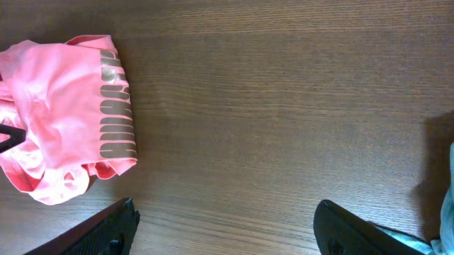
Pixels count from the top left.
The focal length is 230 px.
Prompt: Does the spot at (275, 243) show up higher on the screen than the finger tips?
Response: no

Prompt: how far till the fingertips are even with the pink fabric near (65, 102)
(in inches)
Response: 8.0 inches

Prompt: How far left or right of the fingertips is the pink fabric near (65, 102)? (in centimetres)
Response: left 20.3 centimetres

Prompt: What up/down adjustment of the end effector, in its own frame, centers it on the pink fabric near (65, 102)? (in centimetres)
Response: down 2.1 centimetres

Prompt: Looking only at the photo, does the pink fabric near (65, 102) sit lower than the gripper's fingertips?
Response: no

